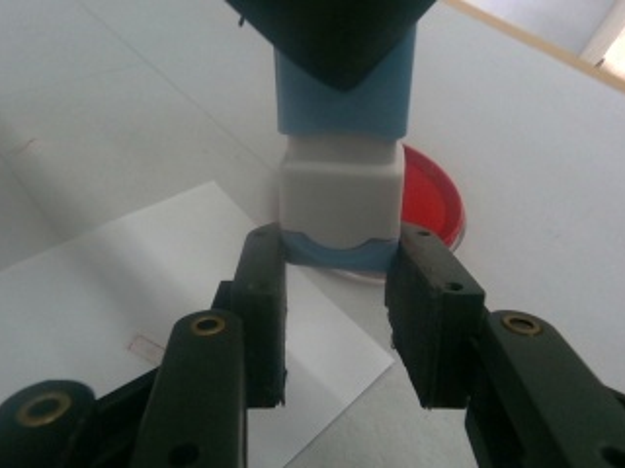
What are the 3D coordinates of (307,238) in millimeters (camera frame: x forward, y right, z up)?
(86, -1, -1)

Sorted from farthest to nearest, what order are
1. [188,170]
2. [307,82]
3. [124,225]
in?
[188,170] → [124,225] → [307,82]

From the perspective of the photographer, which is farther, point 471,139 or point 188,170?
point 471,139

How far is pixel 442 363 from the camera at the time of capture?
2.91 inches

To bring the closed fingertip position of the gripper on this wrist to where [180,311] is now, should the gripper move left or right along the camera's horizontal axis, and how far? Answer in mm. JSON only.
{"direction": "left", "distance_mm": 50}

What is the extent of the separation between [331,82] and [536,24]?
5.677 feet

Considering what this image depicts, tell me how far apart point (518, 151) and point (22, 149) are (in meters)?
0.256

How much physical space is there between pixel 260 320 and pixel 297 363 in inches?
2.82

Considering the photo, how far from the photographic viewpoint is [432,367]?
7.5cm

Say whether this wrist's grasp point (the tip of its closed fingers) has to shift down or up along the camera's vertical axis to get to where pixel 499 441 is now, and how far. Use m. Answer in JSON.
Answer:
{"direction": "down", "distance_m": 0.022}

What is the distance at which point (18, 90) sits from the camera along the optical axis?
19.9cm

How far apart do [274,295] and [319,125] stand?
0.030 meters

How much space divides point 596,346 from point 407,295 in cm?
12.8

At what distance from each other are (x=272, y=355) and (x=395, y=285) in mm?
33

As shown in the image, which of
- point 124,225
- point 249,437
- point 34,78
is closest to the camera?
point 249,437

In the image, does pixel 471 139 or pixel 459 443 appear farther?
pixel 471 139

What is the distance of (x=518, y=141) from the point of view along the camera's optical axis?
25.9 centimetres

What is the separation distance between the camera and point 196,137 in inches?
7.93

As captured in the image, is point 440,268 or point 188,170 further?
point 188,170

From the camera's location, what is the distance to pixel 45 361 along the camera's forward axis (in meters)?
0.121

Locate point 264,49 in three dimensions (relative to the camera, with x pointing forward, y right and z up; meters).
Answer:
(0.271, -0.031, 0.119)

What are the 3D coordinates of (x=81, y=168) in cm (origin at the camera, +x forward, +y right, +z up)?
(17.4, -9.7, 2.7)

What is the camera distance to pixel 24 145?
17.6 cm

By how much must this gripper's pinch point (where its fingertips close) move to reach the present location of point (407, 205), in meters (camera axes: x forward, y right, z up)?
(0.067, 0.034, 0.020)

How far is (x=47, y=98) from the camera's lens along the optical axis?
0.655ft

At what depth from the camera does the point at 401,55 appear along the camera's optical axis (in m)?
0.067

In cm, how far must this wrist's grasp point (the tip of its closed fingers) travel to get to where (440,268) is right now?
3.8
